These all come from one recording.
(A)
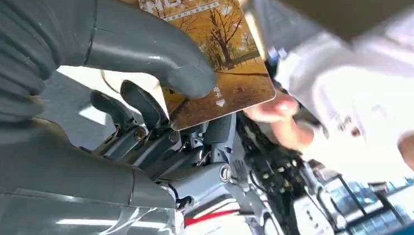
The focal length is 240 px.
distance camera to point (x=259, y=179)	2.0m
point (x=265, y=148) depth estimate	2.2m
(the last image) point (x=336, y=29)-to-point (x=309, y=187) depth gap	1.8m
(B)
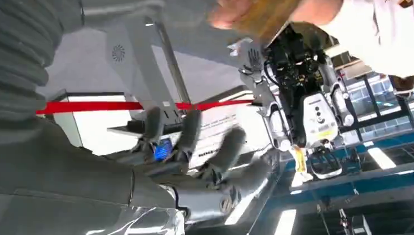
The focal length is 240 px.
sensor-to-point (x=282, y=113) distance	1.9m
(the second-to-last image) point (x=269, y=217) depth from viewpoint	1.8m
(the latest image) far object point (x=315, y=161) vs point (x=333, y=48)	Point (x=333, y=48)
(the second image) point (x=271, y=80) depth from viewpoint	1.9m
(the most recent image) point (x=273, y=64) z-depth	1.9m
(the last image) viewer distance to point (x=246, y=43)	3.6m
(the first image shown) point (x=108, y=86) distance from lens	0.4m
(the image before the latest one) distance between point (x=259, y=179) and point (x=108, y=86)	1.8m
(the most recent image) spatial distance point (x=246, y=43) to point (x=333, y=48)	1.6m
